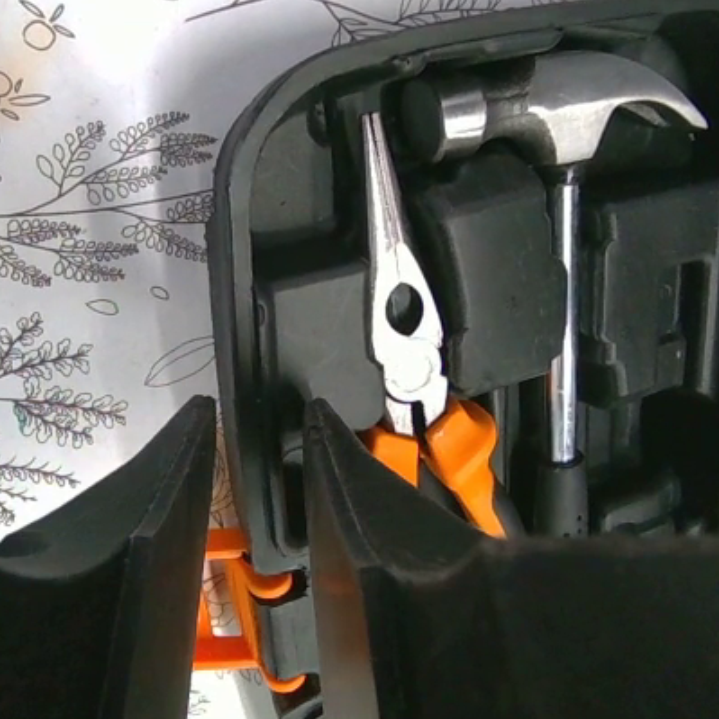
In the comparison of the steel-headed hammer at (557,107) and the orange-handled pliers at (415,332), the gripper's nearest is the orange-handled pliers.
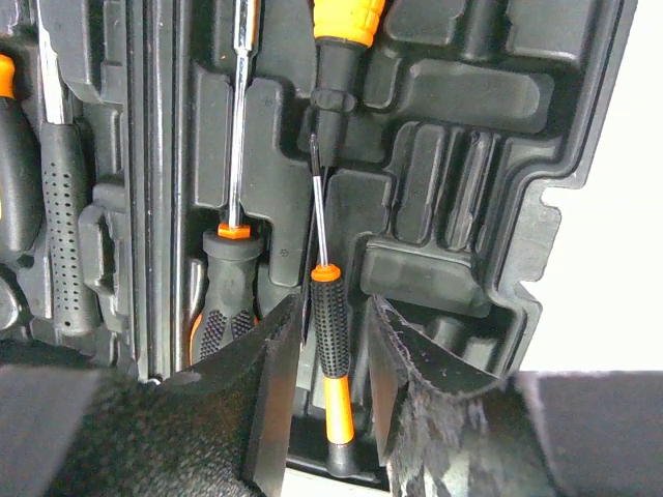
In the comparison of the stubby orange-handled driver and the longer screwdriver at (233,207), the gripper's nearest is the longer screwdriver.
